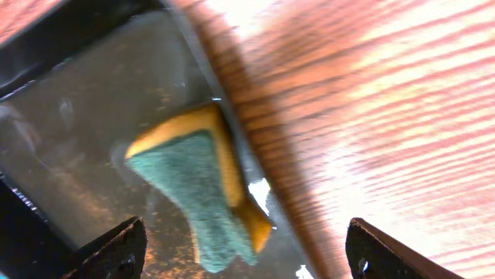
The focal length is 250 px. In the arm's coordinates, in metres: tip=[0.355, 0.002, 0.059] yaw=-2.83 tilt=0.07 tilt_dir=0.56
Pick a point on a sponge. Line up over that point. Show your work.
Sponge: at (196, 186)
Going straight down, the gripper lands at: (252, 150)
Gap right in the image ~ -0.027 m
Gap up in the image ~ -0.007 m
Image right, in the arm's axes = (cos(yaw), sin(yaw)) = (cos(-2.83), sin(-2.83)) = (-0.952, -0.307)
Image up, in the arm's axes = (-sin(yaw), cos(yaw)) = (0.307, -0.952)
Move = gap right * image right + gap up * image up = -0.027 * (-0.952, -0.307) + (-0.007) * (0.307, -0.952) = (0.024, 0.015) m
Goal = tip + move = (0.355, 0.002) + (0.024, 0.015) = (0.379, 0.017) m
Distance to move = sqrt(0.024**2 + 0.015**2) = 0.028 m
Lined up before moving (within 0.02 m)? 0.028 >= 0.02, so no
